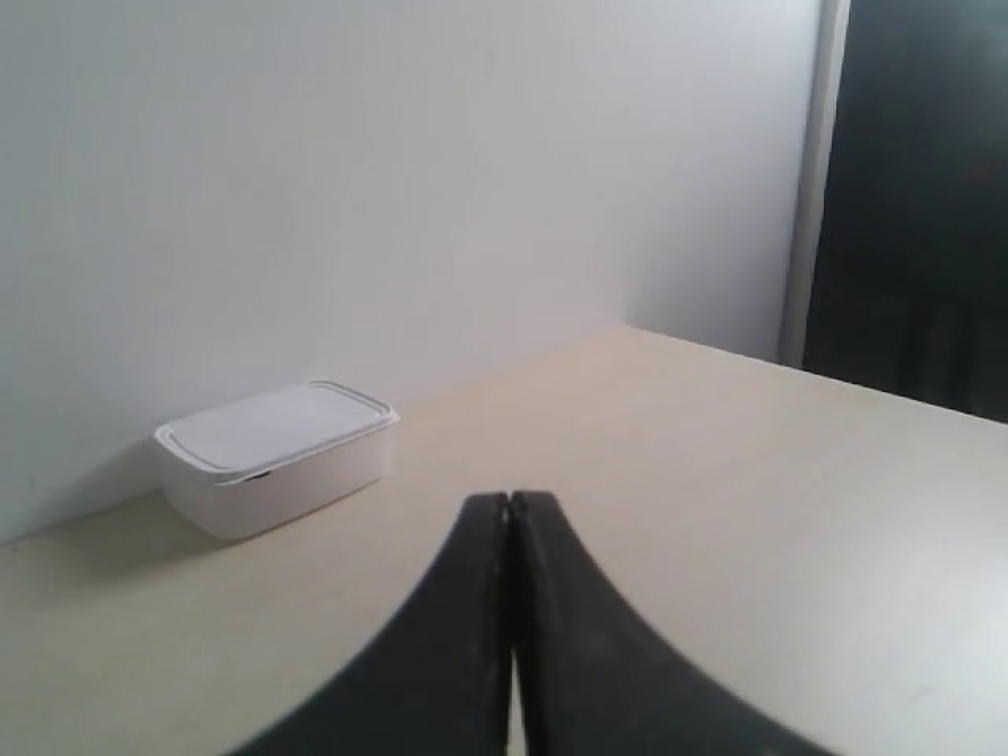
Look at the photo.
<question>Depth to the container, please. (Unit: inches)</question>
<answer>25 inches.</answer>
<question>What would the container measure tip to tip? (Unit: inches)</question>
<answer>8 inches.</answer>
